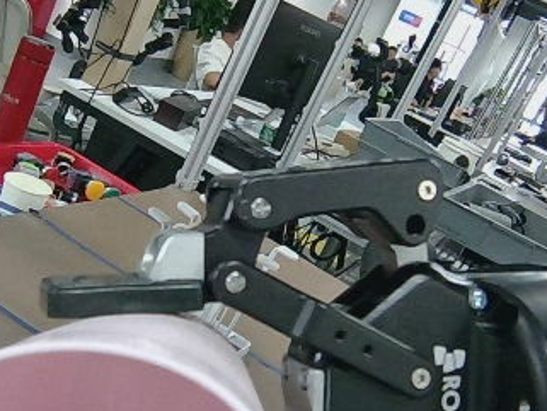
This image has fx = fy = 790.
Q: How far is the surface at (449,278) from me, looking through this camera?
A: 22 cm from the camera.
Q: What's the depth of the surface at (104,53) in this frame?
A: It's 228 cm away.
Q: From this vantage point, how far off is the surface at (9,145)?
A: That's 141 cm.
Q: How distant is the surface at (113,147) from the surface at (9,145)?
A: They're about 91 cm apart.
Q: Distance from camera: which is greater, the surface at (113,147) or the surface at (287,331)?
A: The surface at (113,147) is more distant.
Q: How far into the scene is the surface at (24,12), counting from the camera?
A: Around 256 cm.
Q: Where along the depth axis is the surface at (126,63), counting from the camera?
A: About 236 cm from the camera.
